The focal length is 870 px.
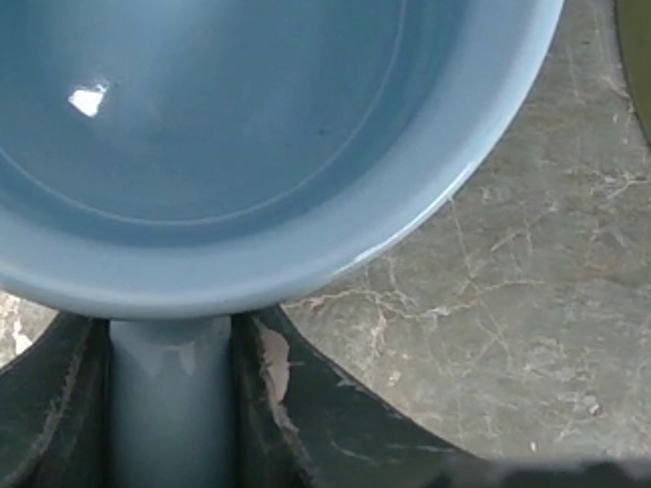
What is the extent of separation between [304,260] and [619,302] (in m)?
0.127

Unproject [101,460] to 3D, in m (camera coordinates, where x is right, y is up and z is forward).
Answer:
(-0.019, -0.019, 0.073)

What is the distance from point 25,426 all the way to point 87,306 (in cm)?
1.7

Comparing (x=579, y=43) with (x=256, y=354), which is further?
(x=579, y=43)

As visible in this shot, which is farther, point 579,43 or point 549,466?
point 579,43

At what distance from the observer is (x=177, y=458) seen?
9.3cm

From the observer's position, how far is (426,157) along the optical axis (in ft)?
0.328

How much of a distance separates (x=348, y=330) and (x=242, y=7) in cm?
8.5

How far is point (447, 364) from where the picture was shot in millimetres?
200

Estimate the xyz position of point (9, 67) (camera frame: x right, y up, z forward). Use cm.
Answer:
(-4.8, 2.7, 12.5)

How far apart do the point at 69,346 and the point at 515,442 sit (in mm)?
127

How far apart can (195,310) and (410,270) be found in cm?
10.4

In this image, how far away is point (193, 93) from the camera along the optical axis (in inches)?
5.31

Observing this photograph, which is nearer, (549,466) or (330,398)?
(549,466)

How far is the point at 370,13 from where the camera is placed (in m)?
0.130

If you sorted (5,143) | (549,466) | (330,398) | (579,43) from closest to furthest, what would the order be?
(549,466) → (330,398) → (5,143) → (579,43)

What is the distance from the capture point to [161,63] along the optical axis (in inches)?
5.27

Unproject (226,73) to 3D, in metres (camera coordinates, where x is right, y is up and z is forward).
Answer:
(-0.016, 0.027, 0.135)

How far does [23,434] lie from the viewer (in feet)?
0.259

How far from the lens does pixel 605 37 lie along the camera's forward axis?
196mm

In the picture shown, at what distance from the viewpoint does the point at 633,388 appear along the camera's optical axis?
0.208m

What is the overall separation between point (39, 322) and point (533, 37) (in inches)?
5.00

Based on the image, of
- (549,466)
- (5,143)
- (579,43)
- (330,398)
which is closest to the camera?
(549,466)
